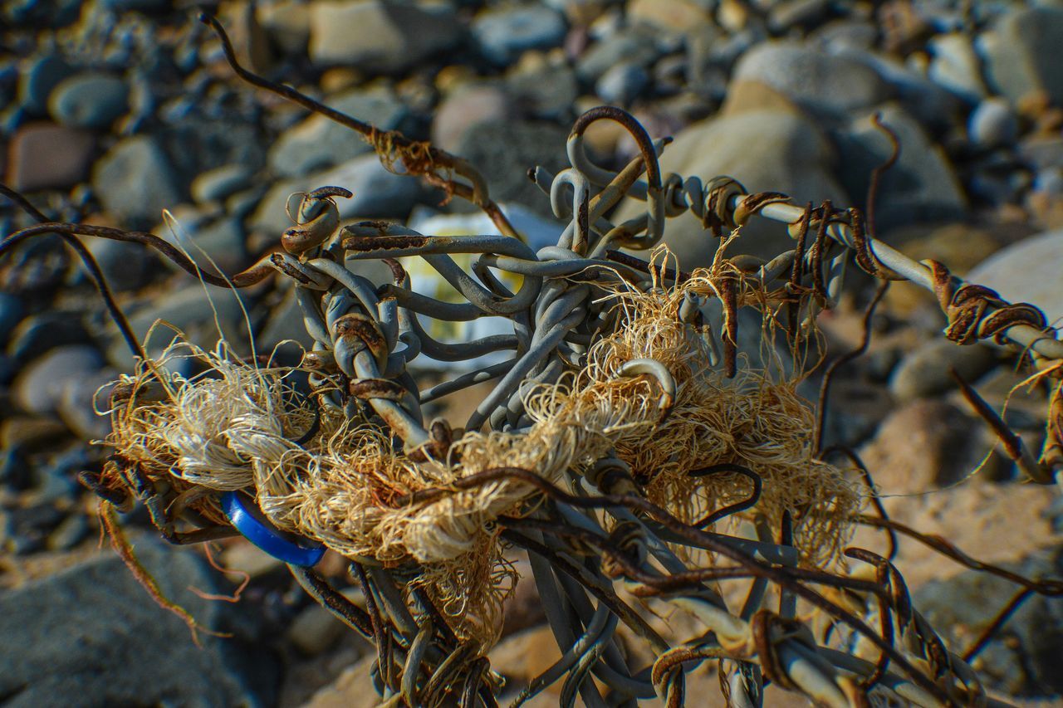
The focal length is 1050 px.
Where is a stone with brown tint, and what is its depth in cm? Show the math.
Position in the image: (48, 156)
Opposite edges: (7, 166), (95, 146)
Size in the image = sqrt((95 - 7)^2 + (166 - 146)^2) = 90 px
True size ≈ 8.5 cm
Distance from the camera = focal length * true size / size in the image = 1050 * 8.5 / 90 = 99.2 cm
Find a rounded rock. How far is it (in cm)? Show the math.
Position in the image: (88, 101)
Opposite edges: (48, 105), (128, 95)
Size in the image = sqrt((128 - 48)^2 + (105 - 95)^2) = 81 px
True size ≈ 7.9 cm
Distance from the camera = focal length * true size / size in the image = 1050 * 7.9 / 81 = 102.4 cm
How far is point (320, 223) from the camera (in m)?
0.34
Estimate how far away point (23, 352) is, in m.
0.79
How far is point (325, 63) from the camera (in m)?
1.11
